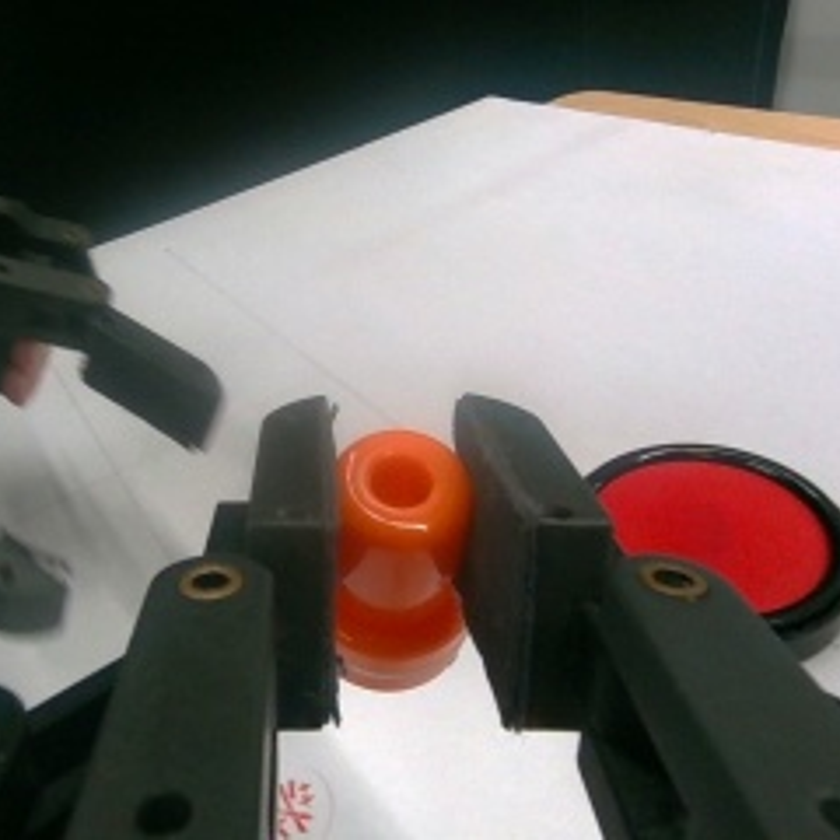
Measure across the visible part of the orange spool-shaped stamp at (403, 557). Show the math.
Real span: about 3.4 cm
Opposite edges: (400, 688), (407, 433)
Span in the image = sqrt((407 - 400)^2 + (688 - 433)^2) = 255 px
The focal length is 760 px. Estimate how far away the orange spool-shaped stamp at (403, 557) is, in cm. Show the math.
Distance from the camera = focal length * real span / span in the image = 760 * 3.4 / 255 = 10.1 cm
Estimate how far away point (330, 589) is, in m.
0.075
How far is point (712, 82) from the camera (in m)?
1.084
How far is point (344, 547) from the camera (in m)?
0.094
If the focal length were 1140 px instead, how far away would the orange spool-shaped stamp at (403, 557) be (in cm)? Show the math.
Distance from the camera = focal length * real span / span in the image = 1140 * 3.4 / 255 = 15.2 cm
